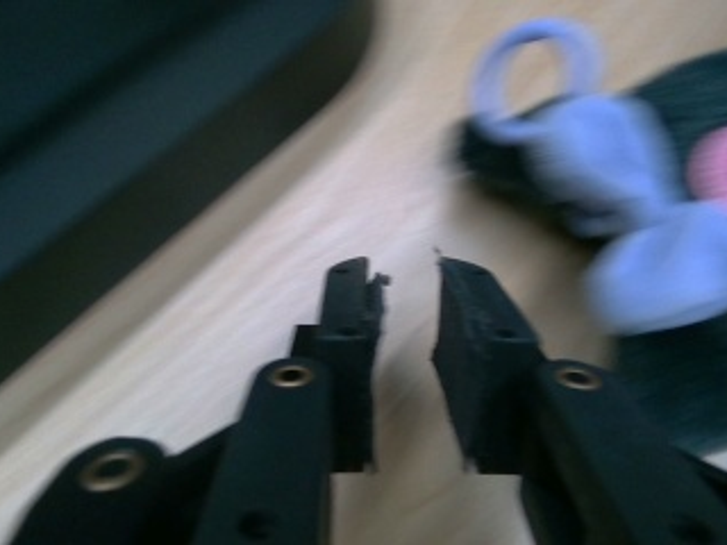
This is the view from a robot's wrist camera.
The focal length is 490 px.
[INFO] direct distance the plush at column 694, row 216–the surface at column 555, row 432: 55mm.
[INFO] viewer distance to the surface at column 348, row 139: 156mm.
[INFO] which farther the surface at column 412, row 166 or the plush at column 694, row 216: The surface at column 412, row 166.
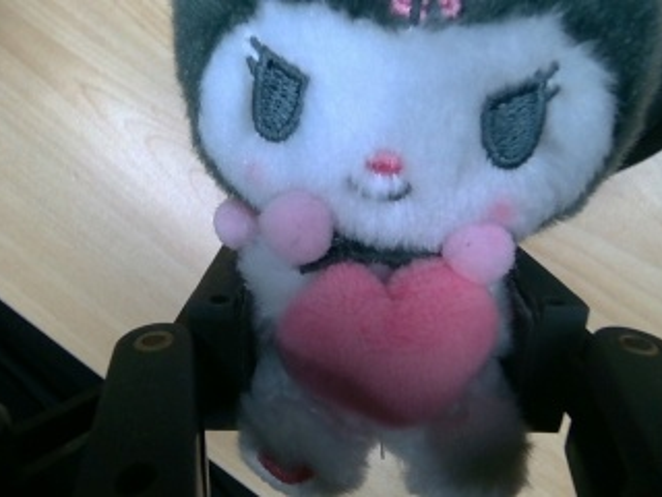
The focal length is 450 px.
[INFO] direct distance the surface at column 19, row 48–the surface at column 54, row 36: 22mm.
[INFO] viewer distance to the surface at column 19, row 48: 244mm.
[INFO] which farther the surface at column 54, row 36 or the pink heart at column 389, row 336: The surface at column 54, row 36.
